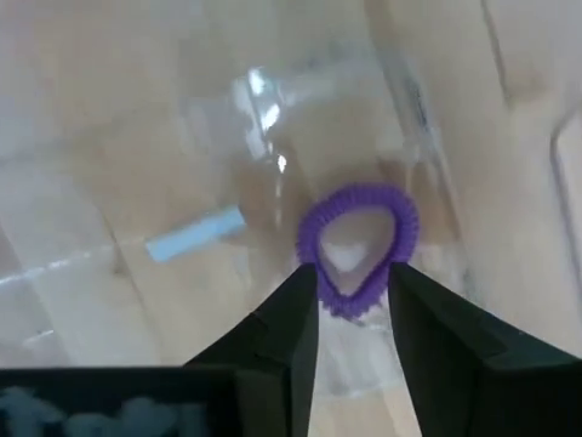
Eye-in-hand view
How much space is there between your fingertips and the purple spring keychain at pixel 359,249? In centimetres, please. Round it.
6
